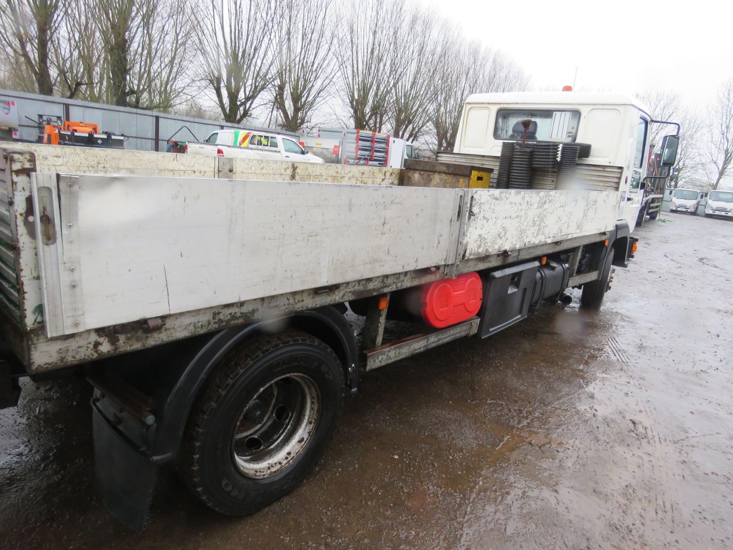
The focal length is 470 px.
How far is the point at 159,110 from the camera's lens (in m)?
20.0

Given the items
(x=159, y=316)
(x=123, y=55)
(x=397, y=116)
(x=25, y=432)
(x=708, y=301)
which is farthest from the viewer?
(x=397, y=116)

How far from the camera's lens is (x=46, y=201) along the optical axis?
4.47 feet

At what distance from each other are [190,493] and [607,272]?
5714 millimetres

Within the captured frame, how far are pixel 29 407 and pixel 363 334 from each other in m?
2.22

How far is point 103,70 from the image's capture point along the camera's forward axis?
57.6 ft

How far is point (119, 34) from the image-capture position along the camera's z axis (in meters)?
16.5

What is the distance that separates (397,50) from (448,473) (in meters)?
25.6

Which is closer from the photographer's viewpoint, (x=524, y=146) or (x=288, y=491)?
(x=288, y=491)

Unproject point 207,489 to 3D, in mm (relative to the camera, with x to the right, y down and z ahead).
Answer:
(-697, 942, 2049)

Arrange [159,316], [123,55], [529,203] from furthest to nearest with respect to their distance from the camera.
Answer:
[123,55] → [529,203] → [159,316]

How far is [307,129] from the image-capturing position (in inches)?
1041

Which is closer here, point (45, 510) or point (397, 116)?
point (45, 510)

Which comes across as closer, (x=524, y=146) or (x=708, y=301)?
(x=524, y=146)

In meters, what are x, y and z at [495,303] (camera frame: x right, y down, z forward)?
(1.06, 0.24, 3.84)

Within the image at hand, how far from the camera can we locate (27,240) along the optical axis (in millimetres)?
1363

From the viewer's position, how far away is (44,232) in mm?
1371

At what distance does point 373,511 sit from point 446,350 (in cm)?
239

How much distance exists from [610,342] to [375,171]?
10.9 feet

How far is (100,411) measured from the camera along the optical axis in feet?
6.95

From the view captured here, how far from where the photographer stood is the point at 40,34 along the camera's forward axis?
15.0 metres

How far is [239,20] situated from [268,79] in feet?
9.72

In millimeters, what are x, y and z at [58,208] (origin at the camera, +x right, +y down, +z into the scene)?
(-913, -198, 1384)
